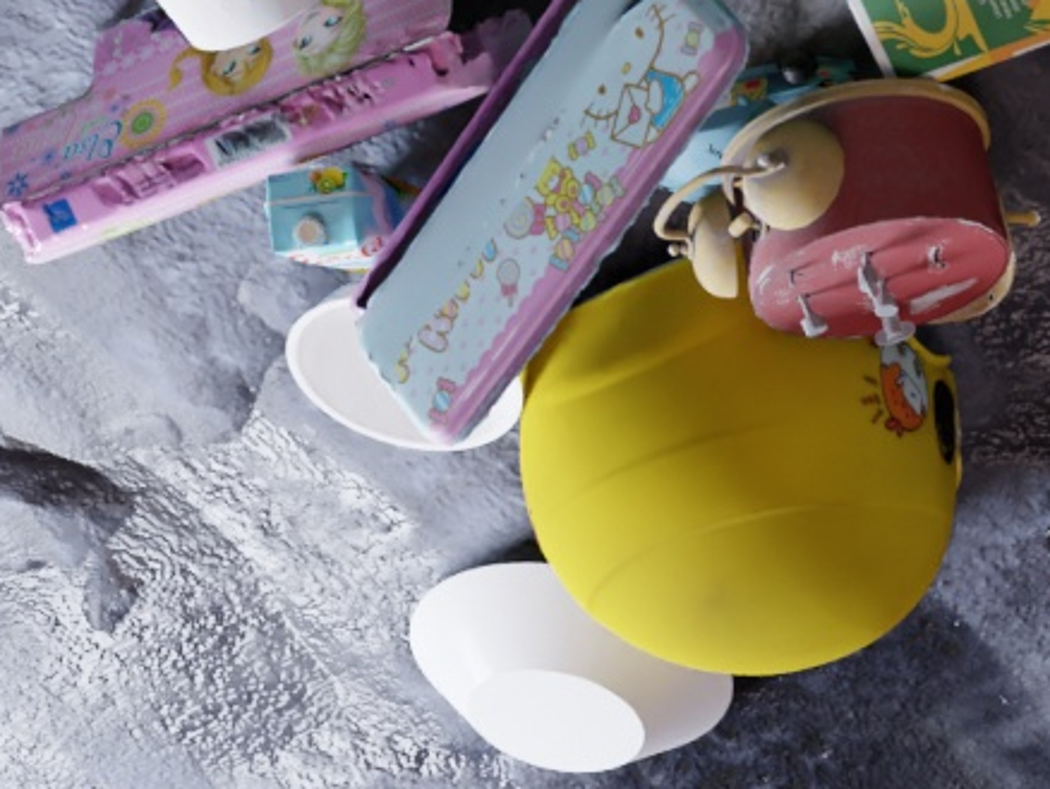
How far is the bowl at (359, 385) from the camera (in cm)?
102.4
